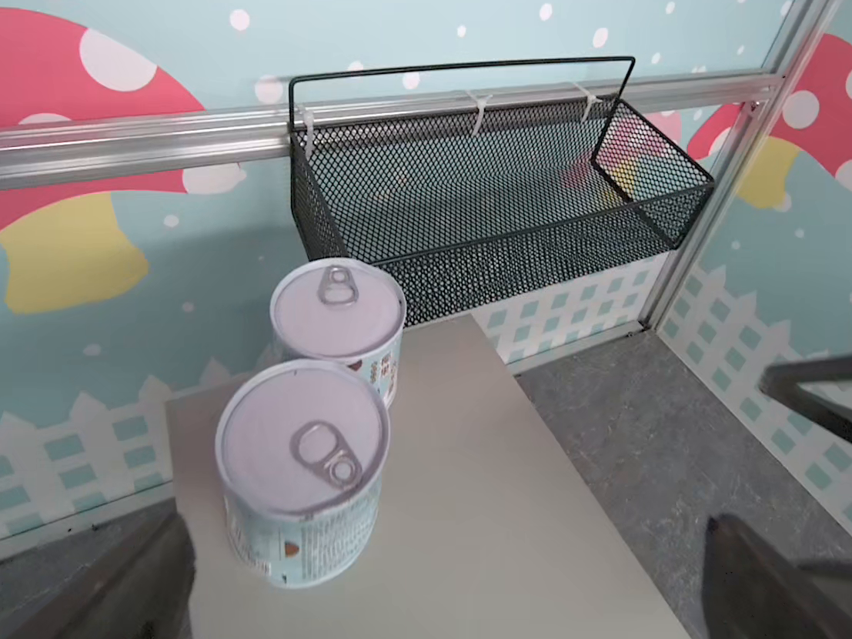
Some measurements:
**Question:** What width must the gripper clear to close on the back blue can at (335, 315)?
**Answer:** roughly 0.078 m

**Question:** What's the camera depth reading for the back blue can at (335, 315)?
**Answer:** I'd say 0.286 m.

